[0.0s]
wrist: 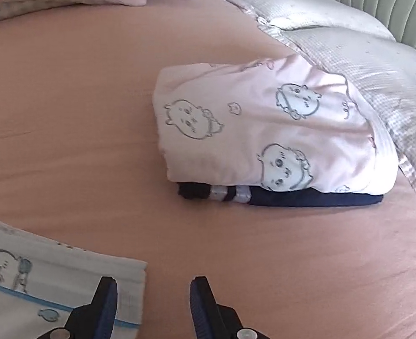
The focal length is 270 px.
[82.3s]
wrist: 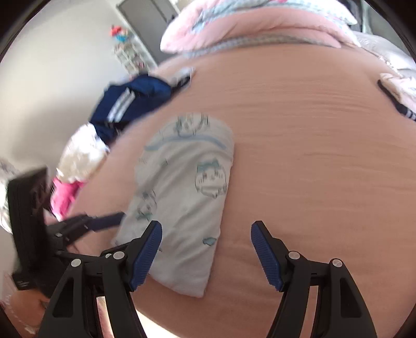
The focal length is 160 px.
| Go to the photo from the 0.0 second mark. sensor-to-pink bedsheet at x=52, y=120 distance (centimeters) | 20.4 |
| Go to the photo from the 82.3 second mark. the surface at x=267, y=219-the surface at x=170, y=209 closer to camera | surface at x=267, y=219 |
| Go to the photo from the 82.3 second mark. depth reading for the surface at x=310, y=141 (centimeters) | 15.9 |
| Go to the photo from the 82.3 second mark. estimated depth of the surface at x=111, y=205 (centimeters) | 23.8 |
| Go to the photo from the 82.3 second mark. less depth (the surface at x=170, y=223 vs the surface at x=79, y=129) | surface at x=170, y=223 |
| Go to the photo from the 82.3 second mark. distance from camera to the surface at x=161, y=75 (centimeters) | 68.2 |
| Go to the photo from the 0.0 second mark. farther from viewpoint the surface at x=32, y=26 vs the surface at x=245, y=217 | surface at x=32, y=26 |
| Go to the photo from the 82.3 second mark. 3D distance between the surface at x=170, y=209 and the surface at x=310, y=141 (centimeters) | 17.9 |
